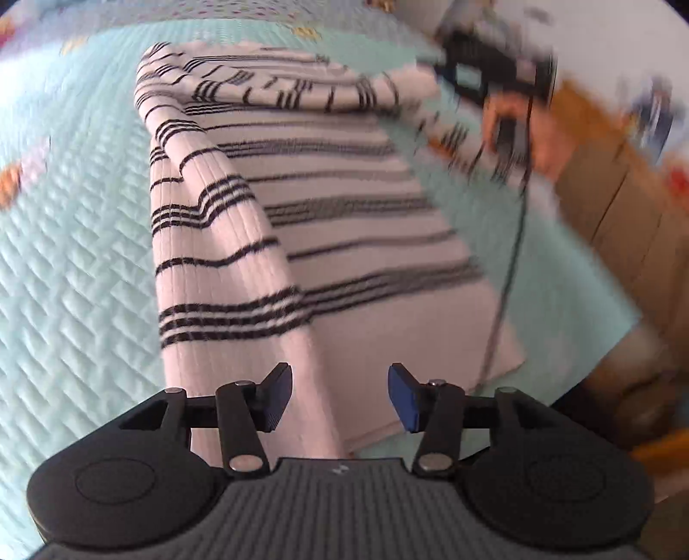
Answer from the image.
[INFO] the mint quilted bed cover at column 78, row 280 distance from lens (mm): 173
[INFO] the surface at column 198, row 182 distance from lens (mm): 212
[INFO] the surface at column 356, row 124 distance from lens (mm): 358
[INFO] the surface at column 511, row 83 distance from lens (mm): 286
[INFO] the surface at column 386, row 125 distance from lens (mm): 394
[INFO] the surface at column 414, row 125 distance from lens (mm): 423
